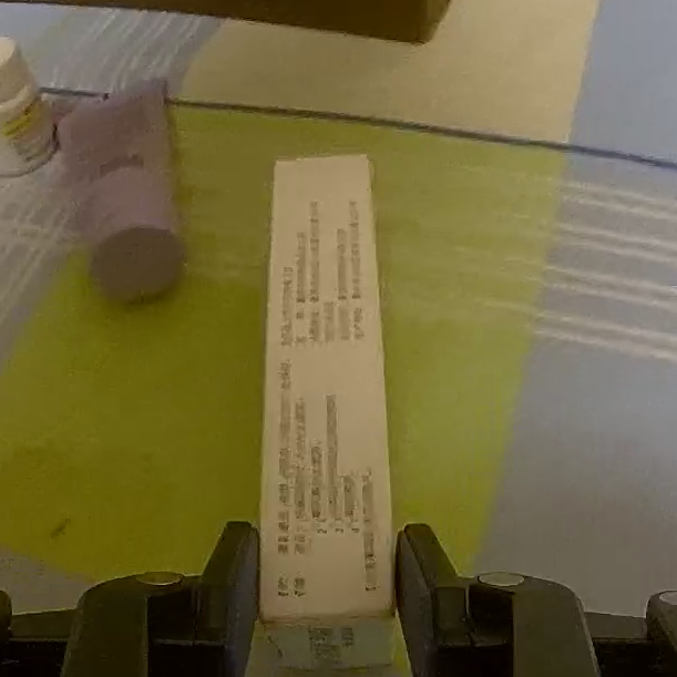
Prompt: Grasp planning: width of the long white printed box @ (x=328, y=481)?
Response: Approx. 2.2 cm

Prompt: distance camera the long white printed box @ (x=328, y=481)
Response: Approx. 14.2 cm

